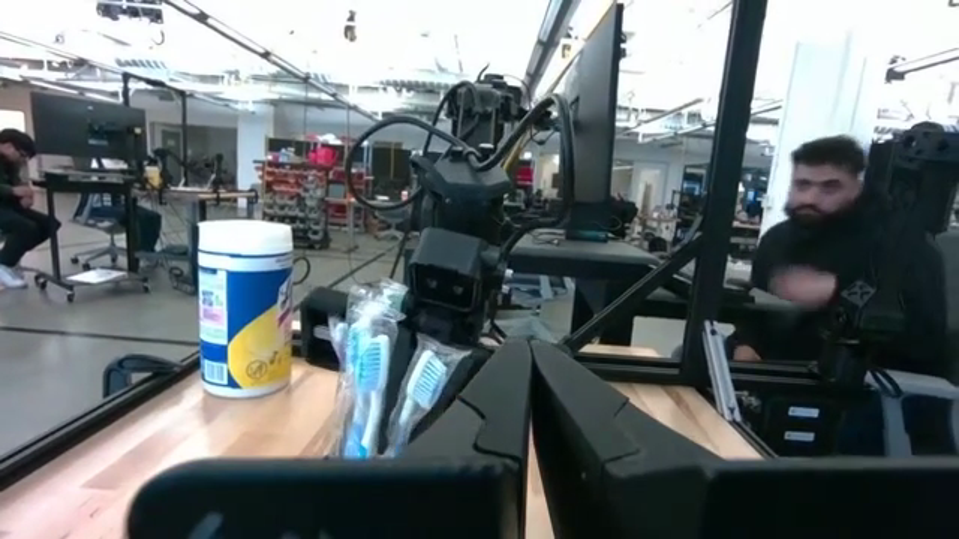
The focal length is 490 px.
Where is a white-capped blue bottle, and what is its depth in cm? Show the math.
Location: (244, 259)
Edge pixels: (245, 220), (245, 397)
Size in the image = 397 - 220 = 177 px
Actual size: about 21.8 cm
Depth = focal length * actual size / size in the image = 490 * 21.8 / 177 = 60.4 cm
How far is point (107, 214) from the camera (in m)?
3.757
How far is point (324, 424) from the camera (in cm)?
55.6
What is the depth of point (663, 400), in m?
0.699
